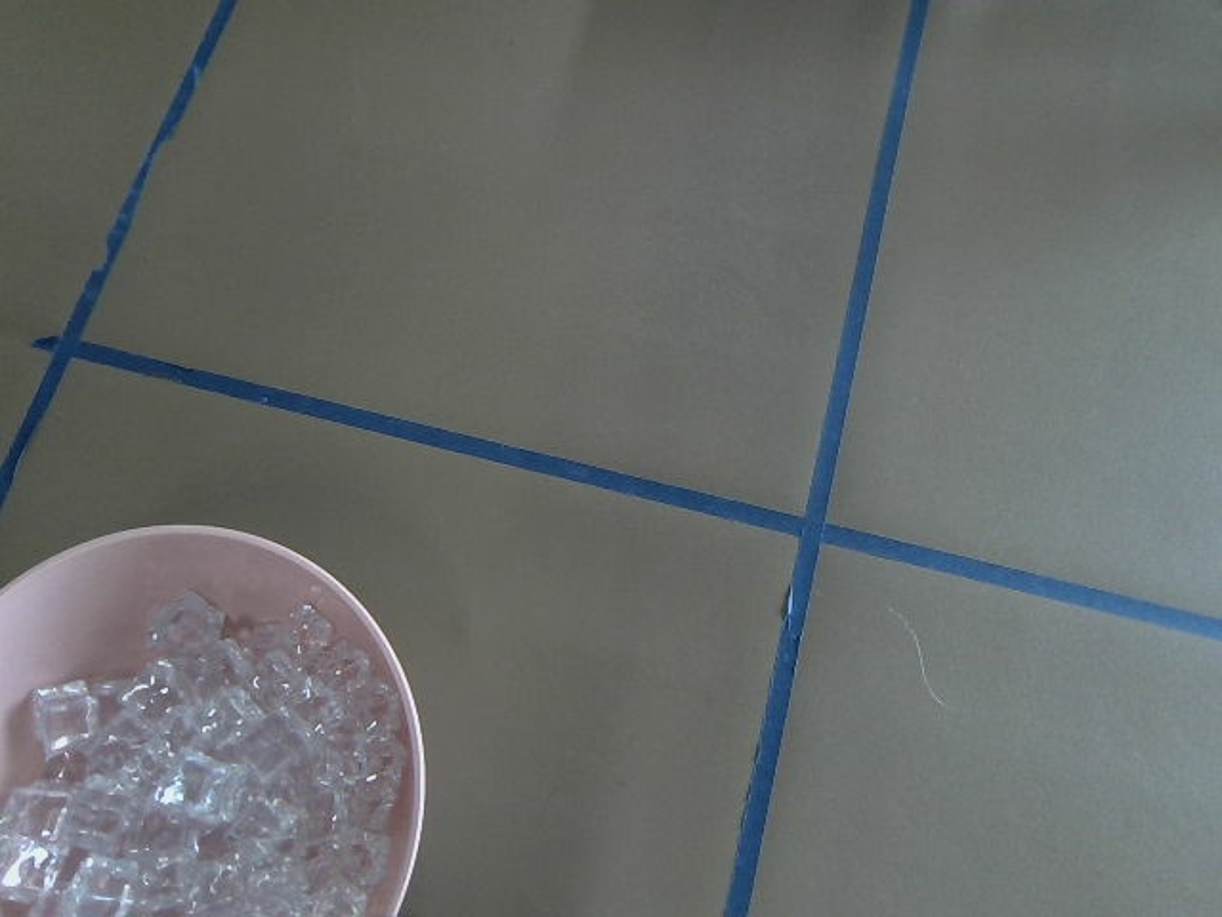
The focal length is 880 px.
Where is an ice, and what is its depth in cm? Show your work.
Location: (65, 707)
Edges: (55, 687), (75, 743)
Apparent size = √((75 − 55)² + (743 − 687)²) = 59 px
True size ≈ 2.5 cm
Distance = focal length × true size / apparent size = 880 × 2.5 / 59 = 37.3 cm
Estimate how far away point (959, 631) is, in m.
0.43
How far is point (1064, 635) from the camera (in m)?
0.42
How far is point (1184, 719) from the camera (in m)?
0.41
